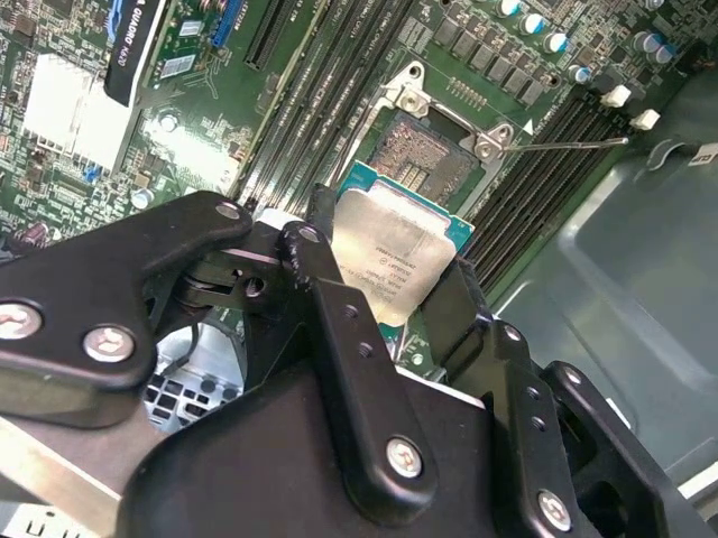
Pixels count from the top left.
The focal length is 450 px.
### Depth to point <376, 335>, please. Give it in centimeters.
8.3cm

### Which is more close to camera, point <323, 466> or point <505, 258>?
Point <323, 466>

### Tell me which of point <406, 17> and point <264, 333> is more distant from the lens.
Point <406, 17>

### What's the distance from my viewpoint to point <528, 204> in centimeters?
24.7cm

